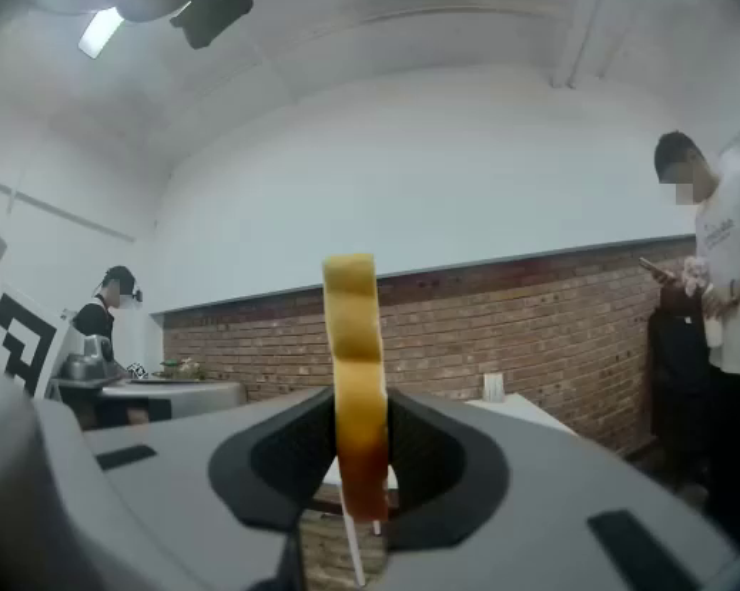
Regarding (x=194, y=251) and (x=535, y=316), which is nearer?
(x=535, y=316)

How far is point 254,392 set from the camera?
4.012ft

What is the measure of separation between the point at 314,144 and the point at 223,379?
5.543ft

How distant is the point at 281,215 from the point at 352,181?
449mm

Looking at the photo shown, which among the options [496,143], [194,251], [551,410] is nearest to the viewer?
[551,410]

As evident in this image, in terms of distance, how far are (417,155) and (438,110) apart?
1.454ft

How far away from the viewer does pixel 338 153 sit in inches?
44.48

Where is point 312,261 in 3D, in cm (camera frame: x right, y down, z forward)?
(-29.1, -17.3, 107.1)

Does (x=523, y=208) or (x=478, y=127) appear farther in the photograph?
(x=478, y=127)

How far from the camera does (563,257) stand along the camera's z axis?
923 mm

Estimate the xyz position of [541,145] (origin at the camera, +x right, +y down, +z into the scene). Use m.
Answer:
(1.010, -0.873, 0.904)

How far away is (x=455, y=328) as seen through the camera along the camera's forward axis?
3.356 ft

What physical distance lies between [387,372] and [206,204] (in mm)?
1701

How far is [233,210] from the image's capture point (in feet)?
4.013

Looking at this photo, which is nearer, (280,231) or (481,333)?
(481,333)

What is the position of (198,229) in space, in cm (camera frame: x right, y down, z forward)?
(-124.1, -46.4, 128.6)

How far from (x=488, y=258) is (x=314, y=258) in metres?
0.841

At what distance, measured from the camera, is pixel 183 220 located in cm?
135.6

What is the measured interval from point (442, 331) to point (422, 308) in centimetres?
15.1

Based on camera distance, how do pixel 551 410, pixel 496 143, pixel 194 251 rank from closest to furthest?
pixel 551 410 < pixel 496 143 < pixel 194 251

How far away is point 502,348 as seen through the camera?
0.952 meters

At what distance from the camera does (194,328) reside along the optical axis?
4.683ft

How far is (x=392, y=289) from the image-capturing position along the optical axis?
112.3 centimetres
